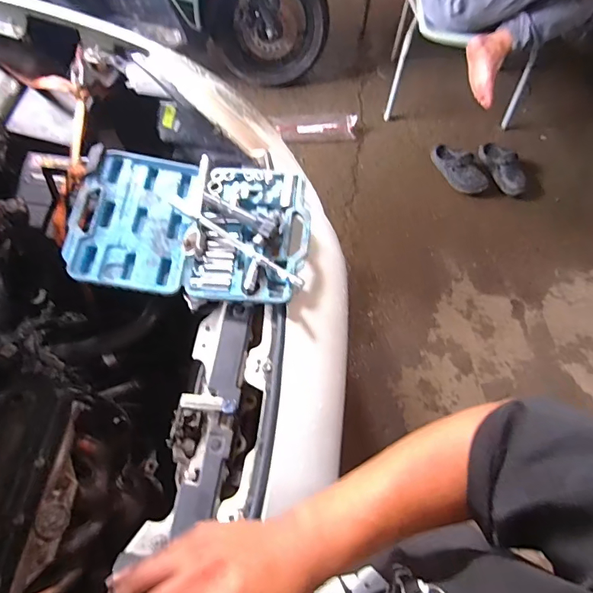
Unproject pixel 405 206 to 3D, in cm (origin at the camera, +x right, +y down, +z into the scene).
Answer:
(43.7, -36.3, 173.2)

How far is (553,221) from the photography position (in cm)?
171.4

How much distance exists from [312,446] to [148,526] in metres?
0.25

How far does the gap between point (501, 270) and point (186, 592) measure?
1.62 metres

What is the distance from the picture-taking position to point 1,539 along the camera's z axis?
625mm

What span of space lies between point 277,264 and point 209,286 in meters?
0.12

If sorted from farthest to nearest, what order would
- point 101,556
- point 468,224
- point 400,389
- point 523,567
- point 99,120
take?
1. point 468,224
2. point 400,389
3. point 99,120
4. point 101,556
5. point 523,567

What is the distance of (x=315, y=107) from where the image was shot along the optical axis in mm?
2008

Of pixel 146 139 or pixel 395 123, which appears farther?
pixel 395 123

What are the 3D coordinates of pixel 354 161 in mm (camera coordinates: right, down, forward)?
(251, -584, 1858)

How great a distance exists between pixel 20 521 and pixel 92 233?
0.46 metres

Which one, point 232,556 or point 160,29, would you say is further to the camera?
point 160,29

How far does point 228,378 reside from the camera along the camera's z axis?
0.66 metres

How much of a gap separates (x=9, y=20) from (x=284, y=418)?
92.0cm

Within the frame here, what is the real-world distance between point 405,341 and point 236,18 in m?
1.49

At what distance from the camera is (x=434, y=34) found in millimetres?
1577

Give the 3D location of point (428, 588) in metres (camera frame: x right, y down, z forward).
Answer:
(0.098, 0.217, 0.320)

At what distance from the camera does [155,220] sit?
735 mm

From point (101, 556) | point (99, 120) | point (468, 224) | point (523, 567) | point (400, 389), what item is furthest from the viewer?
point (468, 224)

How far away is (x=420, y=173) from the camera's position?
5.917 ft

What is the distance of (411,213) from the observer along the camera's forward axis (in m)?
1.71

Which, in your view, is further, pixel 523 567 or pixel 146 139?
pixel 146 139

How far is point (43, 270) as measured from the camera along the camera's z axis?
966mm
